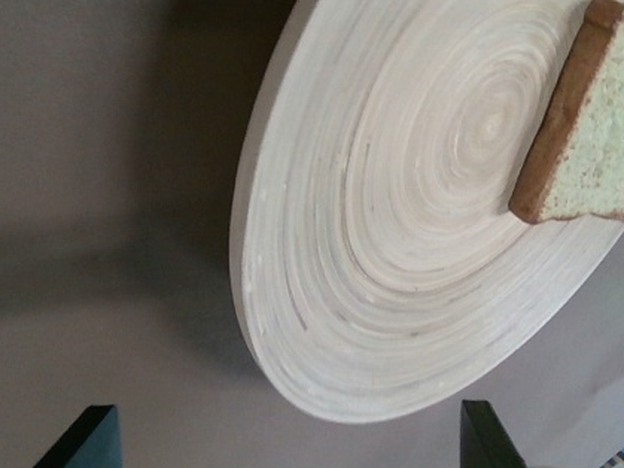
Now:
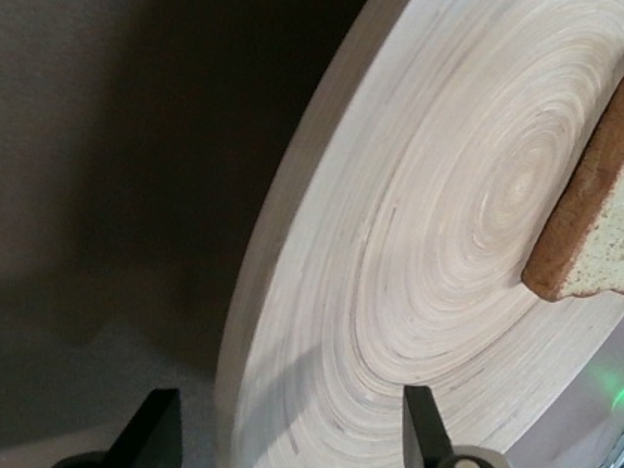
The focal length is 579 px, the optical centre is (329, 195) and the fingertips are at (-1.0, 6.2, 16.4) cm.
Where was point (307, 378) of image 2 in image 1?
[308, 271]
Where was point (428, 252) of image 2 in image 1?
[408, 181]
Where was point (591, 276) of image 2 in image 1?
[569, 201]
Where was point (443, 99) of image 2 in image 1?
[395, 56]
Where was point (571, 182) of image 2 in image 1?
[544, 121]
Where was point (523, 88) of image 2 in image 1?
[476, 43]
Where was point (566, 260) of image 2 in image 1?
[542, 187]
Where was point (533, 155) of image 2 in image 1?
[499, 99]
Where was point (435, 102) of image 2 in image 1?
[388, 57]
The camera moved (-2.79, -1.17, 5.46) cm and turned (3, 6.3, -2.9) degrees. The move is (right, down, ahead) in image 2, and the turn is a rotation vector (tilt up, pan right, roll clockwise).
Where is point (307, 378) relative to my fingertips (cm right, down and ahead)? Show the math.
Same point in image 1: (308, 271)
Lens distortion: small
Corrected for the turn = (308, 271) rotated by (-3, -6.3, 2.9) degrees = (239, 300)
Shift in y = 300 - 378 = -78 px
Pixels from centre = 300 - 195 = 105 px
Depth = (focal length * move down - pixels from centre * move ahead) / shift = (579 * (-1.17) - 105 * 5.46) / (-78) = (-677.43 - 573.3) / (-78) = -1250.73 / (-78) = 16.0 cm
Right of the camera = (x - centre x) * depth / focal length = (307 - 329) * 16.0 / 579 = -0.6 cm
Down from the camera = (y - centre y) * depth / focal length = (378 - 195) * 16.0 / 579 = 5.1 cm
From the fingertips = (right, down, depth) - fingertips = (-0.6, 5.1, 16.0) - (-1.0, 6.2, 16.4) = (0.4, -1.1, -0.4) cm
Between the fingers? maybe
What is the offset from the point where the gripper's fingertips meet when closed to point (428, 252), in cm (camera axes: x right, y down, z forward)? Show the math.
Same point in image 1: (408, 181)
Lens distortion: small
Corrected for the turn = (408, 181) rotated by (-3, -6.3, 2.9) degrees = (344, 214)
Shift in x = 344 - 428 = -84 px
Pixels from centre = 344 - 329 = 15 px
Depth = (focal length * move right - pixels from centre * move ahead) / shift = (579 * (-2.79) - 15 * 5.46) / (-84) = (-1615.41 - 81.9) / (-84) = -1697.31 / (-84) = 20.2 cm
Right of the camera = (x - centre x) * depth / focal length = (428 - 329) * 20.2 / 579 = 3.5 cm
Down from the camera = (y - centre y) * depth / focal length = (252 - 195) * 20.2 / 579 = 2.0 cm
From the fingertips = (right, down, depth) - fingertips = (3.5, 2.0, 20.2) - (-1.0, 6.2, 16.4) = (4.5, -4.2, 3.8) cm
Between the fingers? no
